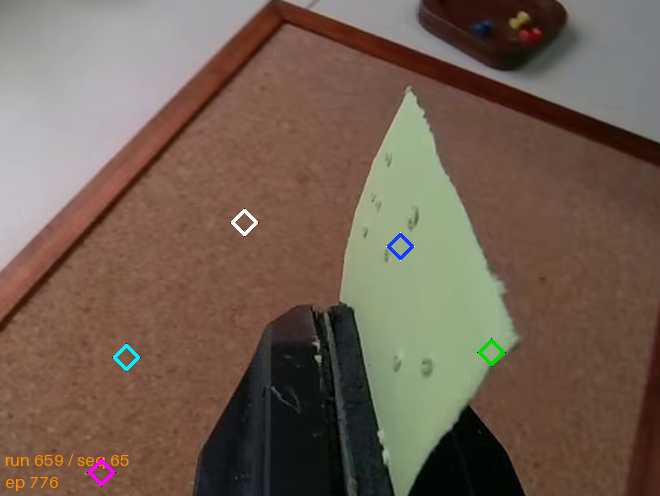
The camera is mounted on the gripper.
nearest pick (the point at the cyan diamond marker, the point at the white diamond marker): the point at the cyan diamond marker
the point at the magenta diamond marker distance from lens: 8.3 inches
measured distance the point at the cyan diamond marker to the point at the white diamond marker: 3.5 inches
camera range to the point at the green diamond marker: 2.0 inches
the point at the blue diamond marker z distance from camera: 2.8 inches
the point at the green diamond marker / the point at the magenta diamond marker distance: 7.9 inches
